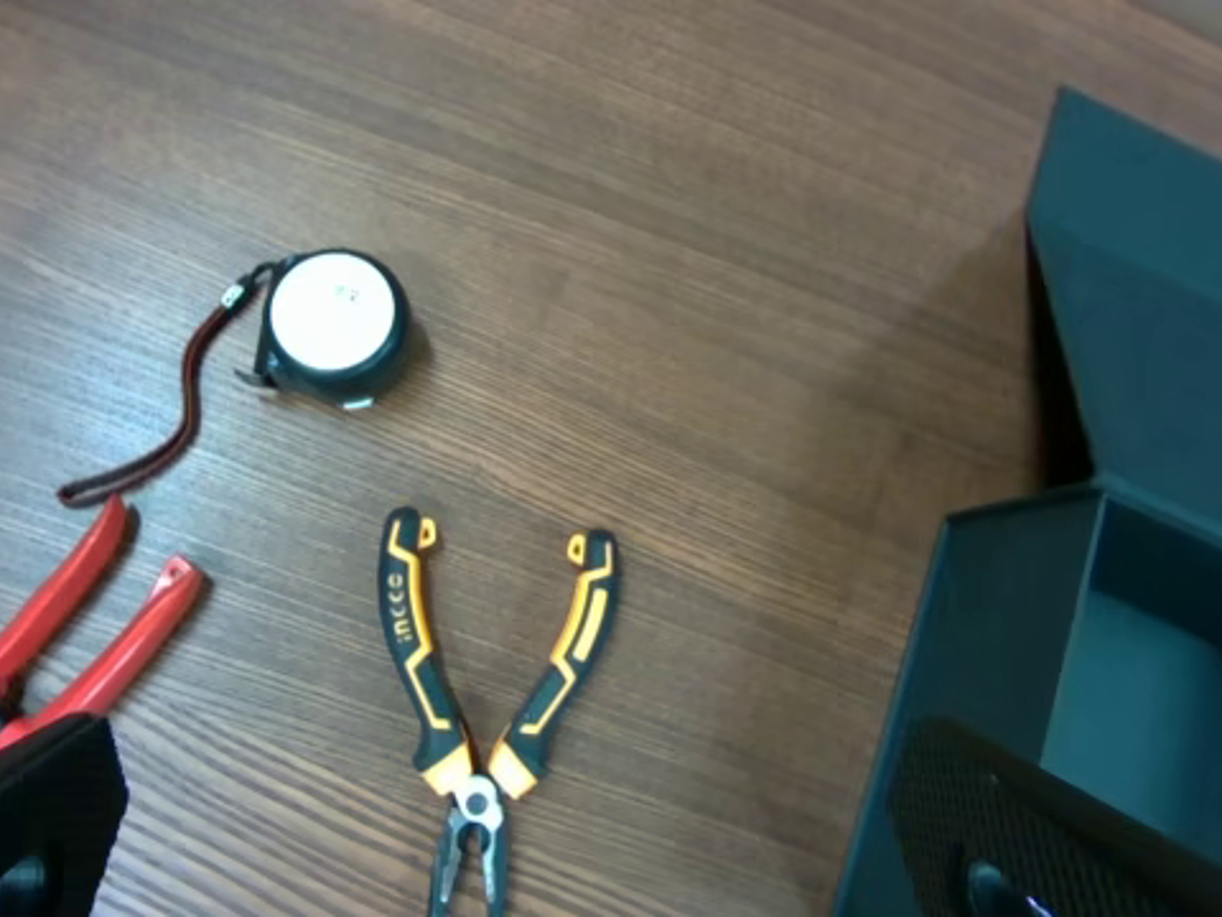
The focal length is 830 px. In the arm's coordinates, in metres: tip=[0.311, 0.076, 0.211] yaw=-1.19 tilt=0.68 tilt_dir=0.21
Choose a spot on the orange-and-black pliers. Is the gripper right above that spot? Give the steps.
Orange-and-black pliers: at (446, 760)
Where the gripper would land: (432, 679)
Gap right in the picture ≈ 0.005 m
Gap up in the picture ≈ -0.027 m
Picture right, in the arm's axes = (cos(yaw), sin(yaw)) = (cos(-1.19), sin(-1.19)) = (0.372, -0.928)
Picture up, in the arm's axes = (-sin(yaw), cos(yaw)) = (0.928, 0.372)
Move = gap right × picture right + gap up × picture up = 0.005 × (0.372, -0.928) + (-0.027) × (0.928, 0.372) = (-0.023, -0.015) m
Target = tip + move = (0.311, 0.076) + (-0.023, -0.015) = (0.288, 0.061) m
Distance to move = √((-0.023)² + (-0.015)²) = 0.027 m
Lined up (within 0.02 m)? 0.027 ≥ 0.02, so no
